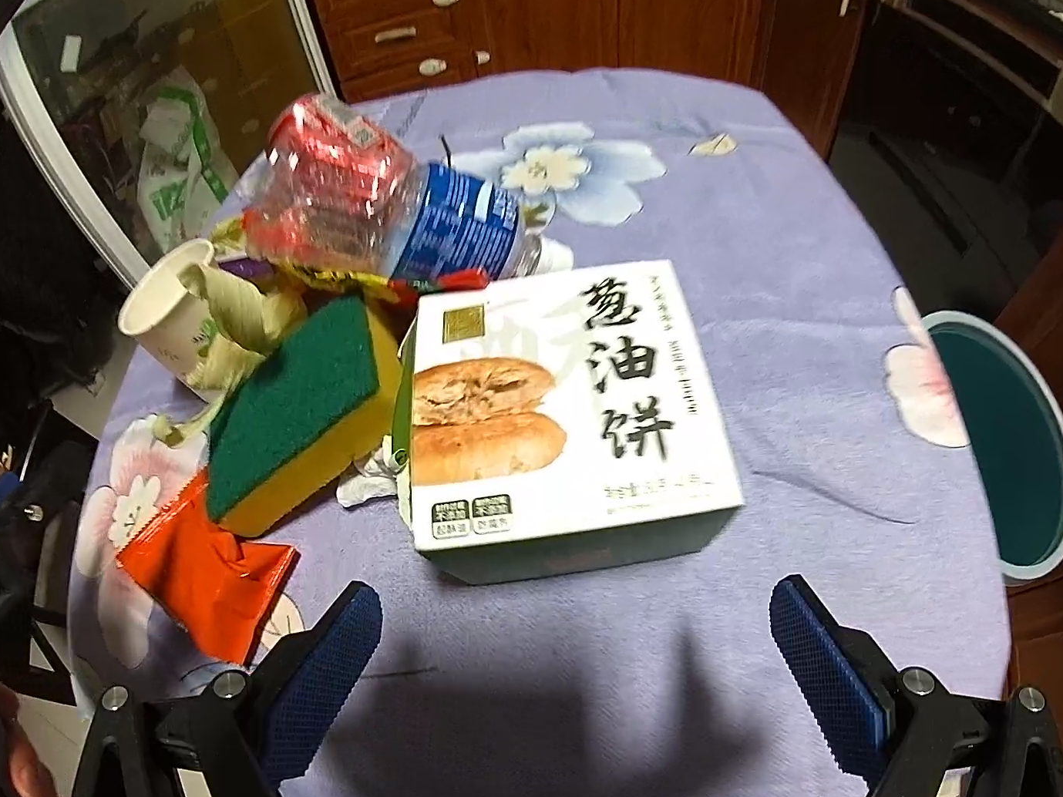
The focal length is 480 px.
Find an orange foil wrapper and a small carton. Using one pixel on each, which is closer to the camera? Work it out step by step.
Orange foil wrapper: pixel (216, 582), depth ~ 16.1 cm
Small carton: pixel (567, 429), depth ~ 13.9 cm
Depths: 13.9 < 16.1
Answer: small carton
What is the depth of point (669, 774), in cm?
14.7
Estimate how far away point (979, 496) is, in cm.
18.4
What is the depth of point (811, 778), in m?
0.14
